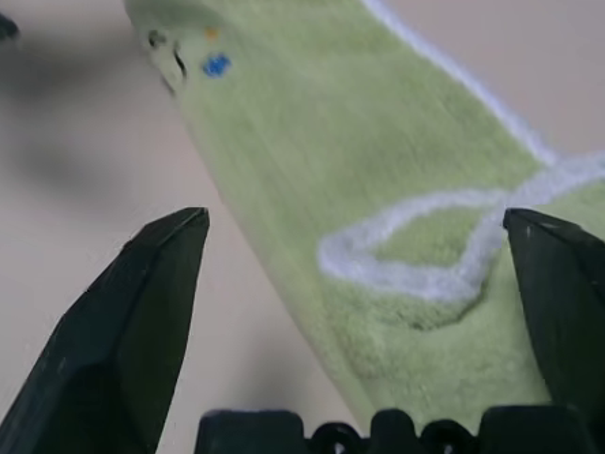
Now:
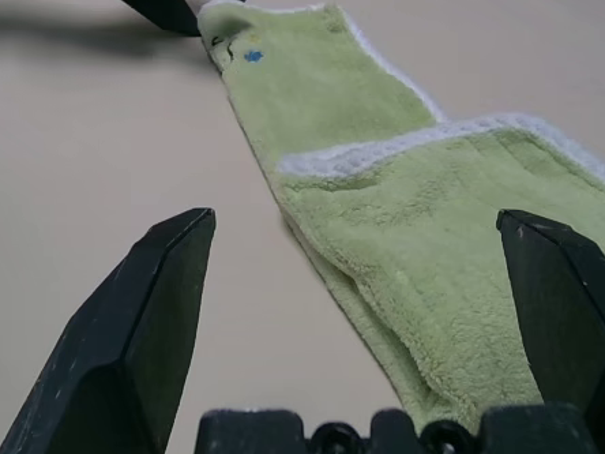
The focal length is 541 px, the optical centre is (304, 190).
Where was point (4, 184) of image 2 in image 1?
out of view
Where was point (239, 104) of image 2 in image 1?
[210, 162]
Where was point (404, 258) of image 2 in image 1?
out of view
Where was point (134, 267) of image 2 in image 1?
on the gripper
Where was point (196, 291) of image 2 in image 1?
on the gripper
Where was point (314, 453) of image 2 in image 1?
on the gripper
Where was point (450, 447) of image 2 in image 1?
on the gripper
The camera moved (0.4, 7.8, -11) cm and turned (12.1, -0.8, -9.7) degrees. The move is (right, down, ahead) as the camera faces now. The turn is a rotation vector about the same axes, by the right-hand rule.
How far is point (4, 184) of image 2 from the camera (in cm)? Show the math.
In image 1: out of view, so can't triangulate
Estimated depth: about 24.3 cm
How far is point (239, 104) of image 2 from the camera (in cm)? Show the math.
In image 1: (210, 162)
Lens distortion: small
Without the rotation = (210, 162) rotated by (-12.1, 0.8, 9.7) degrees = (213, 261)
Shift in y = 261 - 104 = 157 px
Pixels from centre = 261 - 190 = 71 px
Depth = (focal length * move down - pixels from centre * move ahead) / shift = (541 * 7.8 - 71 * (-11)) / 157 = (4219.8 - (-781)) / 157 = 5000.8 / 157 = 31.9 cm
